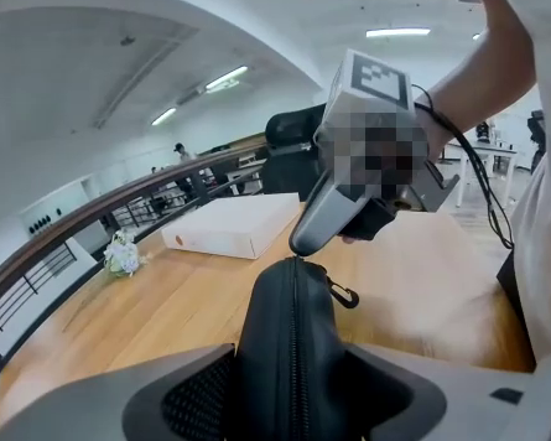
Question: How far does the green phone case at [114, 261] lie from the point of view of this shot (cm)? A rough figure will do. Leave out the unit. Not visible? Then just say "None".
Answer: None

Question: Camera distance of the case at [292, 395] (cm)? A rough figure will do. Leave out the unit. Not visible? Then just say "None".
Answer: 6

